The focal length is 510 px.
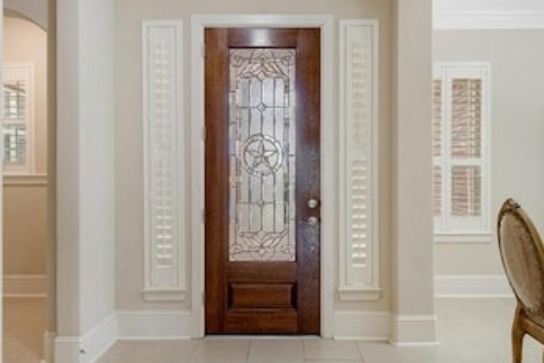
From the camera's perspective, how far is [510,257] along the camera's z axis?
2.78 m

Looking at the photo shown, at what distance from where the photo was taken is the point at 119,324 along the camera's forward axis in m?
3.70

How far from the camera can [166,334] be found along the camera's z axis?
3729 millimetres

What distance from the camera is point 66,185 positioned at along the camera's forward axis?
10.2 ft

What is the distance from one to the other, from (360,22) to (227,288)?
7.09 feet

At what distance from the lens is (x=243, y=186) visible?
376cm

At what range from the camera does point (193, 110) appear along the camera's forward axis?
3.70 metres

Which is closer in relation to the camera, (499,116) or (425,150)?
(425,150)

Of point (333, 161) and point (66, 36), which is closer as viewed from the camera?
point (66, 36)

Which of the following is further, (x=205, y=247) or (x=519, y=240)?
(x=205, y=247)

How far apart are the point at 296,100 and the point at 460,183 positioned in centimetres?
221

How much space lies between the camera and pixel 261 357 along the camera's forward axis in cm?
335

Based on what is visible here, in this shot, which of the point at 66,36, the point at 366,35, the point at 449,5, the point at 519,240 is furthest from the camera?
the point at 449,5

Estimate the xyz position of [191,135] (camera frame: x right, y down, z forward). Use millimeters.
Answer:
(-582, -335, 3705)

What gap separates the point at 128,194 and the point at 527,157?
149 inches

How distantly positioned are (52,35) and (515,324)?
3.22m

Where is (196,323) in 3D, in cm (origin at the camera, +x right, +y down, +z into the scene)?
(-55, 102, 373)

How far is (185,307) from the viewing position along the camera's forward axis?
3.74 meters

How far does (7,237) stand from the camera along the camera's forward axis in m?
4.90

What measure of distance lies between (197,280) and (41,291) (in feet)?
6.89

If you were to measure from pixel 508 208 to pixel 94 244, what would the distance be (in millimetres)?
2486

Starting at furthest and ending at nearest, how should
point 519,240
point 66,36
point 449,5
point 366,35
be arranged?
point 449,5 > point 366,35 > point 66,36 > point 519,240

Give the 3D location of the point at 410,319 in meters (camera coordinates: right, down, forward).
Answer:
(0.96, 0.96, 3.58)
